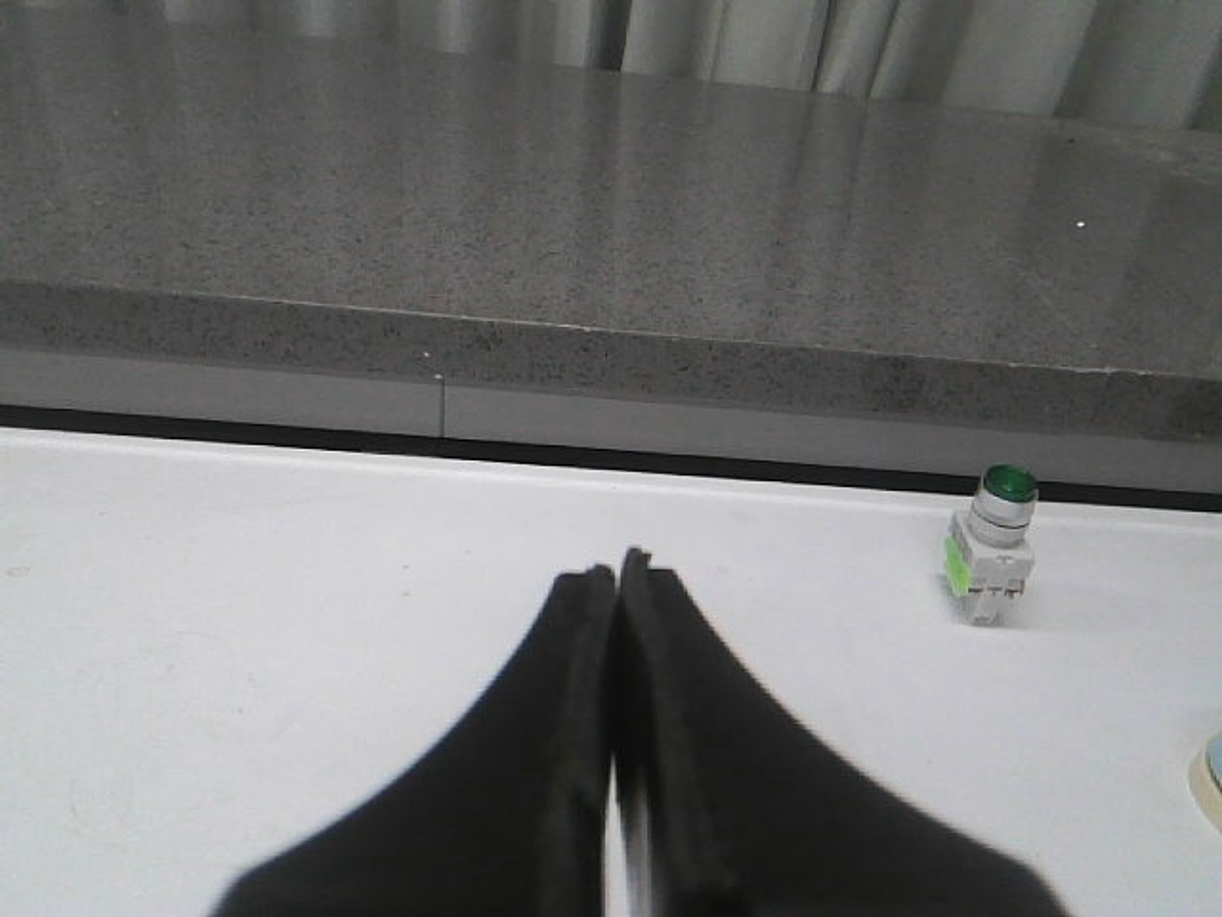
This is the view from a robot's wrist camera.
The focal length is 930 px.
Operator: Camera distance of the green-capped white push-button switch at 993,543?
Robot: 0.456 metres
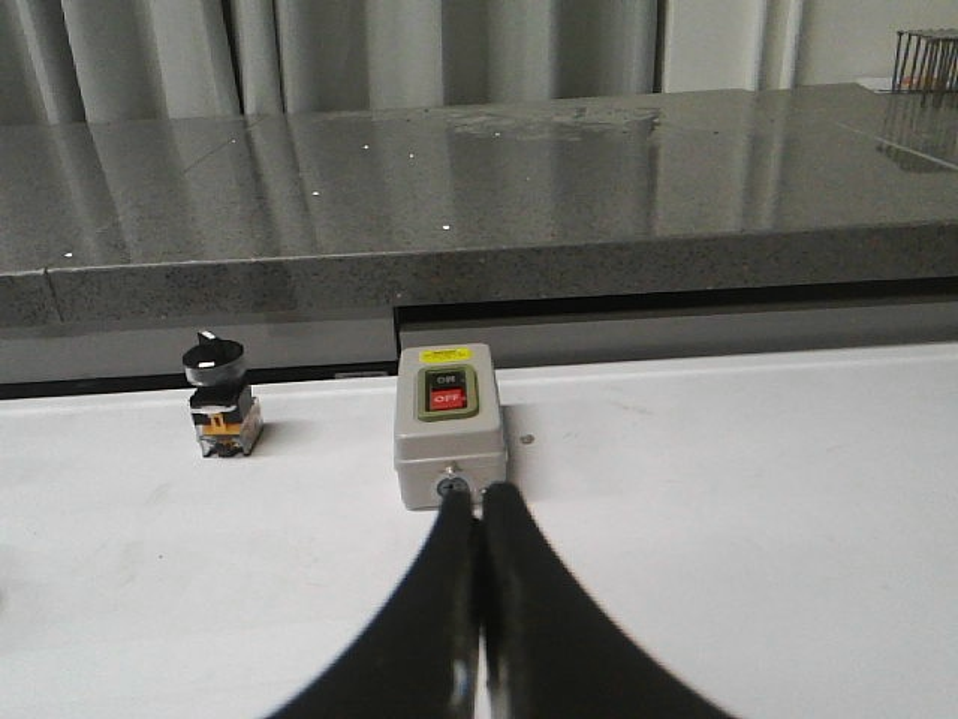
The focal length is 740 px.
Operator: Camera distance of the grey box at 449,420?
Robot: 0.387 metres
